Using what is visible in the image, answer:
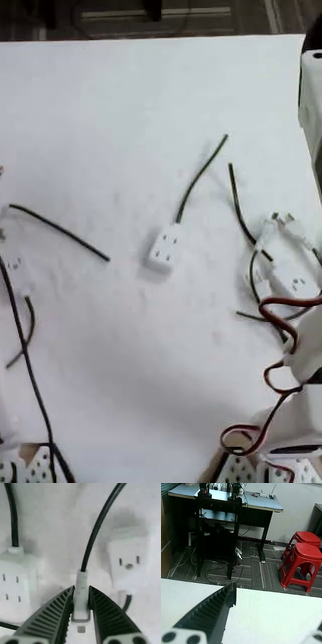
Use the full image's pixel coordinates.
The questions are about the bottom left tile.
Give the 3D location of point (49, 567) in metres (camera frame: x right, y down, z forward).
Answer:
(-0.030, 0.004, 0.146)

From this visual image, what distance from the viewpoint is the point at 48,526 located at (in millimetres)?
125

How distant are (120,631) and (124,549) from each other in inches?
2.10

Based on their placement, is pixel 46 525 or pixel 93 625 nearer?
pixel 46 525

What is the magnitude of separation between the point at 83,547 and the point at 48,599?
0.243 ft

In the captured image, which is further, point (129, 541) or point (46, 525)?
point (46, 525)

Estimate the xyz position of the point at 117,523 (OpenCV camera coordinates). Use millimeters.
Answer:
(28, -30, 114)

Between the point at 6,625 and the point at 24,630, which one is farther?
the point at 6,625

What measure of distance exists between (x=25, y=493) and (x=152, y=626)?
0.566 feet

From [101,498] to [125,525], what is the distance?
0.027 m

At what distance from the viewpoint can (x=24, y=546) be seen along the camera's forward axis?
0.139 meters

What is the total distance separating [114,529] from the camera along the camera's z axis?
0.116 m

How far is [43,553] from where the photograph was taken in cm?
13.9

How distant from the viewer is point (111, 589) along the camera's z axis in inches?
5.73

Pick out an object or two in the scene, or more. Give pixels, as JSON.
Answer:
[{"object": "white two-prong plug", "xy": [80, 584]}]

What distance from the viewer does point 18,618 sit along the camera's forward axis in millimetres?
189

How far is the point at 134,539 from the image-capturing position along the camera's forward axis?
3.97 inches

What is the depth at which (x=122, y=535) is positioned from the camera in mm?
106
